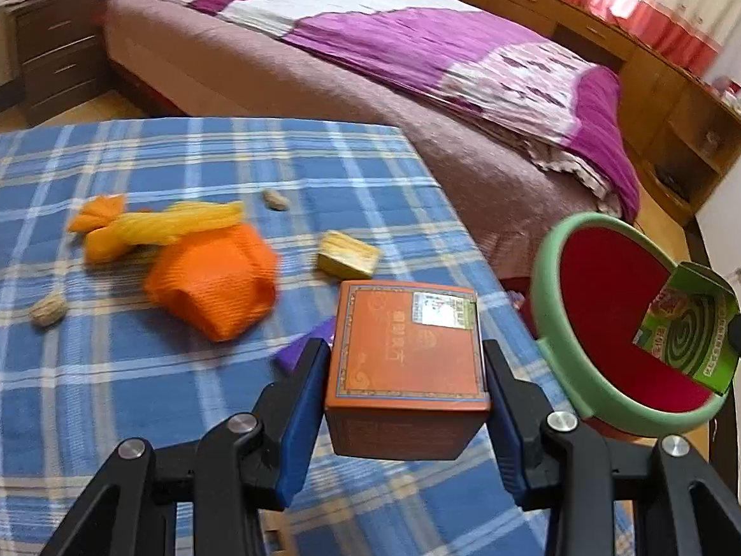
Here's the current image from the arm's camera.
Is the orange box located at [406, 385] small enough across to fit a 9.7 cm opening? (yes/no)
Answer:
Yes.
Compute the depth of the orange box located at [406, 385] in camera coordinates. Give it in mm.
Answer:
Around 97 mm.
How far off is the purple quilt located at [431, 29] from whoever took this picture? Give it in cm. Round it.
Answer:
Around 117 cm.
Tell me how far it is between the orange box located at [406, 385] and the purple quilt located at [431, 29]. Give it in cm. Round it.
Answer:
Around 133 cm.
